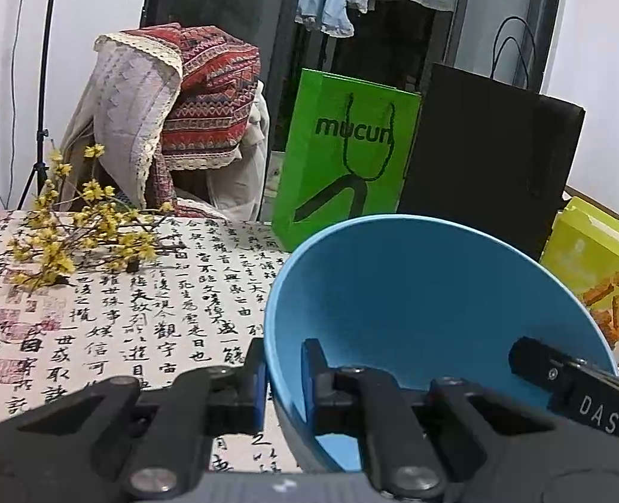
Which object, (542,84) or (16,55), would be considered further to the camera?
(542,84)

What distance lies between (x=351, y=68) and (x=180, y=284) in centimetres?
281.3

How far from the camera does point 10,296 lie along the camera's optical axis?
44.7 centimetres

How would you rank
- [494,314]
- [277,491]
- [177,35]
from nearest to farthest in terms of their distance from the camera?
[277,491]
[494,314]
[177,35]

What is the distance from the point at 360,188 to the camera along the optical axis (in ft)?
2.30

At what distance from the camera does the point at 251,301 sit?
56.6cm

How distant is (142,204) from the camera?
0.98 meters

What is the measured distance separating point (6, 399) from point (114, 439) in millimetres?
355

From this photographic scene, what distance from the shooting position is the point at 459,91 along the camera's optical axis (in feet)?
2.12

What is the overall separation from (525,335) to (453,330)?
1.51 inches

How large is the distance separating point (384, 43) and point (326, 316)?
3185mm

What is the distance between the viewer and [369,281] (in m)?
0.21

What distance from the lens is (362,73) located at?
3.04m

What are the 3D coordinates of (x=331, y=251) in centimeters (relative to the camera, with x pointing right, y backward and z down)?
(1.0, -19.5, 0.0)

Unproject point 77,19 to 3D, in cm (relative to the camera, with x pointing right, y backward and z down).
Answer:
(-92.7, -145.0, -93.6)

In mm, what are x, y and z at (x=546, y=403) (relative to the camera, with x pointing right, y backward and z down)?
(111, -179, 71)

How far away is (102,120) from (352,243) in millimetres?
1050

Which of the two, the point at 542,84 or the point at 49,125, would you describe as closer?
the point at 49,125

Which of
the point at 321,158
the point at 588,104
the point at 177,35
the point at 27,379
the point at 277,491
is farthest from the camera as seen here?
the point at 588,104

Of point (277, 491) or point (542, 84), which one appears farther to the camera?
point (542, 84)

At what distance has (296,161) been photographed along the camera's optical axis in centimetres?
68.1

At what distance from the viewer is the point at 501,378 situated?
0.21m

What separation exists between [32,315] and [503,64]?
2.87m
